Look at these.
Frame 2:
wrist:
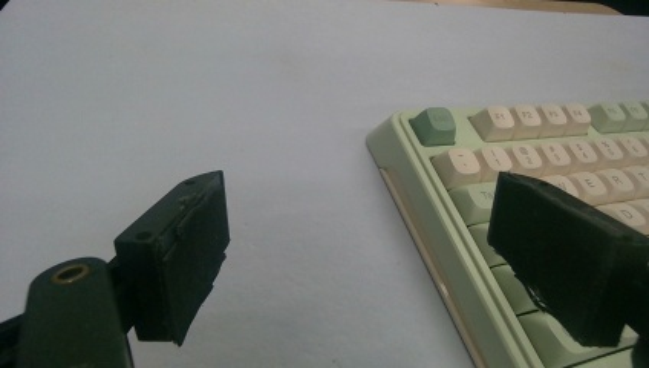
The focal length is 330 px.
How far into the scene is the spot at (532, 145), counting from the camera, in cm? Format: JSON {"estimate_cm": 17.8}
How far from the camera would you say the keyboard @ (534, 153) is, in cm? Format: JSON {"estimate_cm": 16.5}
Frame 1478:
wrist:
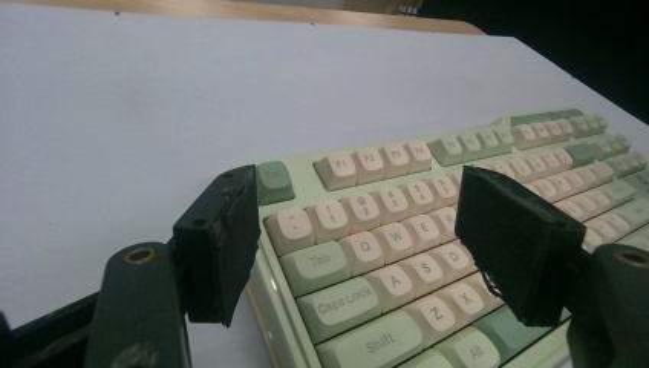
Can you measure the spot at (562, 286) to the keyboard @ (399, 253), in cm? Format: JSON {"estimate_cm": 8.5}
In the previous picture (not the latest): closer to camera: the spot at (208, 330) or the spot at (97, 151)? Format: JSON {"estimate": "spot at (208, 330)"}
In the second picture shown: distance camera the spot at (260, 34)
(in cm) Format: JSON {"estimate_cm": 33.9}
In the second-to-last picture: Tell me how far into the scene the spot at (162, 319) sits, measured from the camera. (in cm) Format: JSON {"estimate_cm": 6.5}
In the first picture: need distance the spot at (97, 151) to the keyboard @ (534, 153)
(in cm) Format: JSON {"estimate_cm": 22.2}
